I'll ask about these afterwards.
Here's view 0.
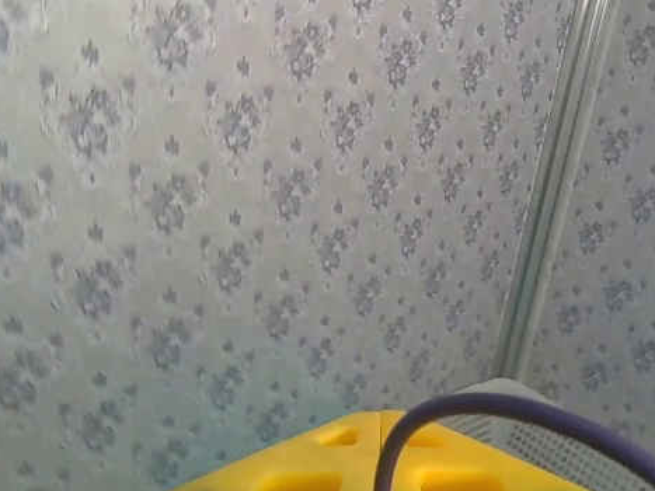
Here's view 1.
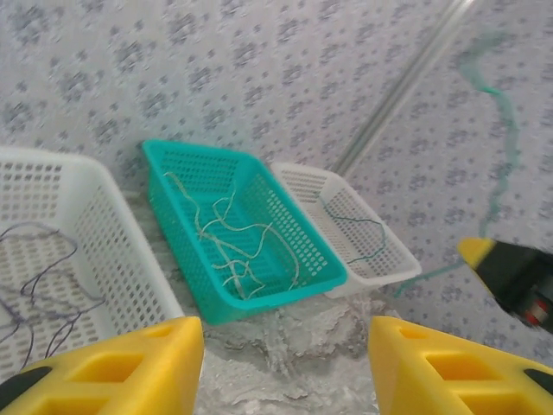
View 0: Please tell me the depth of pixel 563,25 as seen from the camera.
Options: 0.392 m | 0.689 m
0.689 m
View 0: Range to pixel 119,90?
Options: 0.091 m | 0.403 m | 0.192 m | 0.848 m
0.403 m
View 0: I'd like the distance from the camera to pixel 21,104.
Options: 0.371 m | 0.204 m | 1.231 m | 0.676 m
0.371 m
